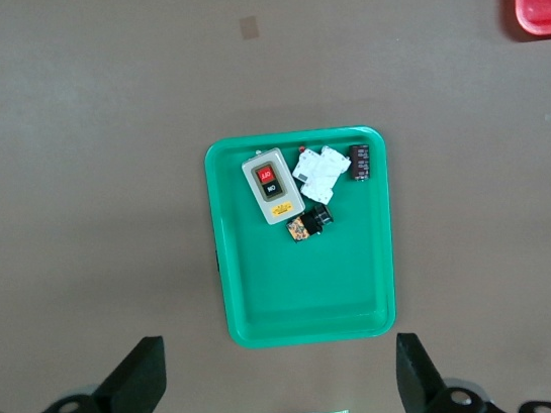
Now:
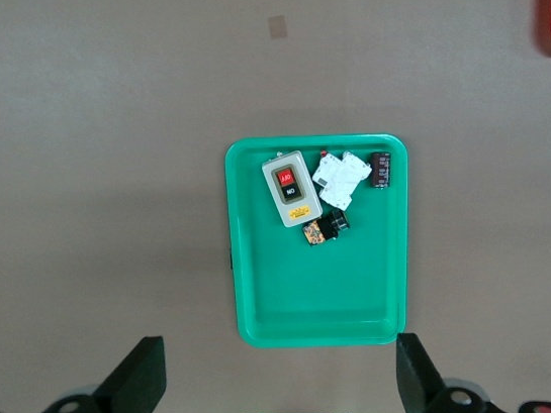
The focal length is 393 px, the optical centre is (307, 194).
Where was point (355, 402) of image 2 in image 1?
[352, 398]
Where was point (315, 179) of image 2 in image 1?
[296, 175]
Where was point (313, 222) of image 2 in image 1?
[297, 218]
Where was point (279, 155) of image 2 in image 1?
[258, 153]
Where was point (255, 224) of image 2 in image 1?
[239, 225]
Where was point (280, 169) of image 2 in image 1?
[260, 166]
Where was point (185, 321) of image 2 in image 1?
[175, 327]
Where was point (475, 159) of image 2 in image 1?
[452, 145]
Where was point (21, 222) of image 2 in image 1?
[3, 238]
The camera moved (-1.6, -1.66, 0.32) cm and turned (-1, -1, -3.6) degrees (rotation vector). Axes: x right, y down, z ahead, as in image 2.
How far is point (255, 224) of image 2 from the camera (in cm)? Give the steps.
Match in image 1: (239, 225)
Lens distortion: small
With the camera's turn undone = (239, 225) rotated by (1, 1, 3.6) degrees = (245, 214)
Shift in x = 245 - 255 = -10 px
Pixels from centre = 245 - 307 = -62 px
Depth = (focal length * move right - pixels from centre * move ahead) / shift = (393 * (-1.6) - (-62) * 0.32) / (-10) = (-628.8 - (-19.84)) / (-10) = -608.96 / (-10) = 60.9 cm
